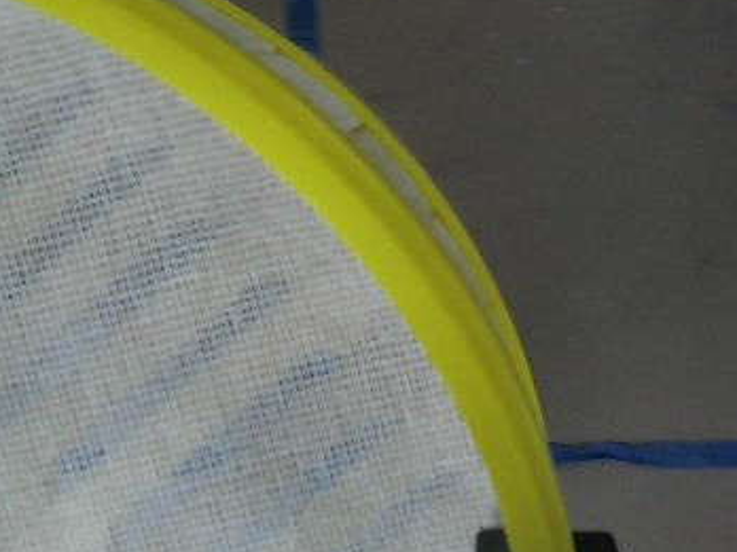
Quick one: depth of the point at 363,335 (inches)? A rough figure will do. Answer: About 6 in from the camera.
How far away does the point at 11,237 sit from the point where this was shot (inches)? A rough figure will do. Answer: Maybe 6 in.
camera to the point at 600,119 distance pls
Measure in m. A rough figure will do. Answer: The point at 600,119 sits about 0.29 m away.
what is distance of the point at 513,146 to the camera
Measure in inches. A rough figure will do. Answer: I'd say 12 in.
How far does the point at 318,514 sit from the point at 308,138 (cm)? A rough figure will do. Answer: Roughly 8 cm.
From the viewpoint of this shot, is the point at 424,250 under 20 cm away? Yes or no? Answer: yes
